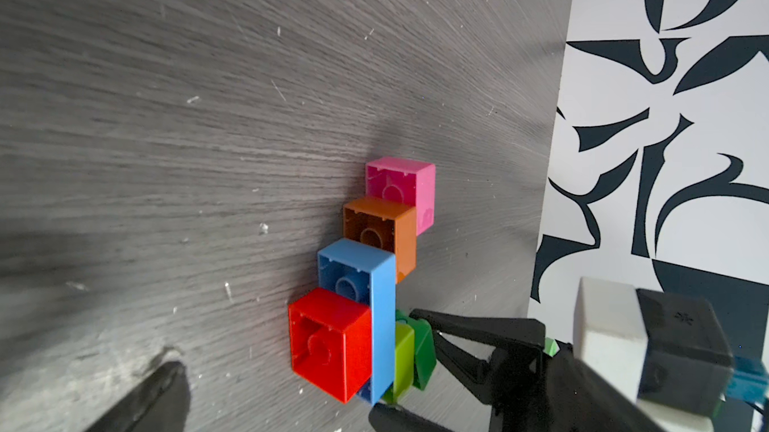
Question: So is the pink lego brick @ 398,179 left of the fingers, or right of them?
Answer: right

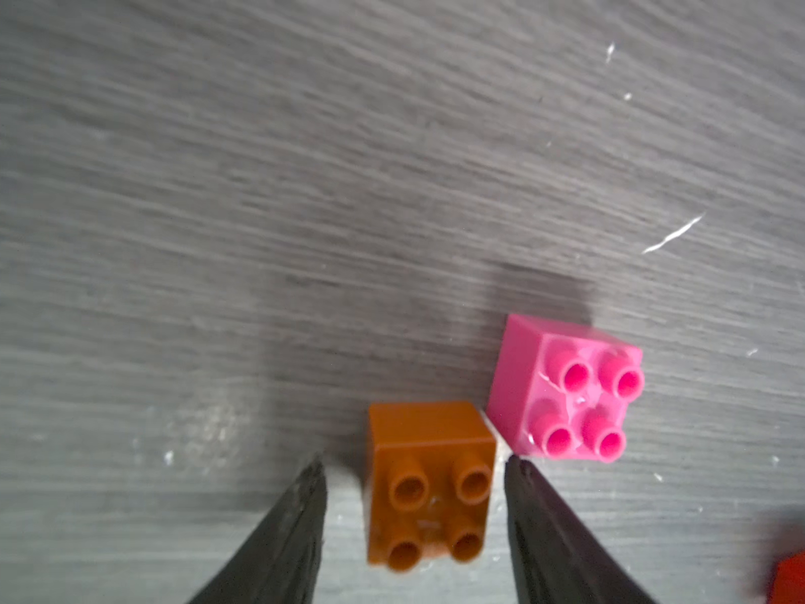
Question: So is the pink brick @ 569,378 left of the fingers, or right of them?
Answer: right

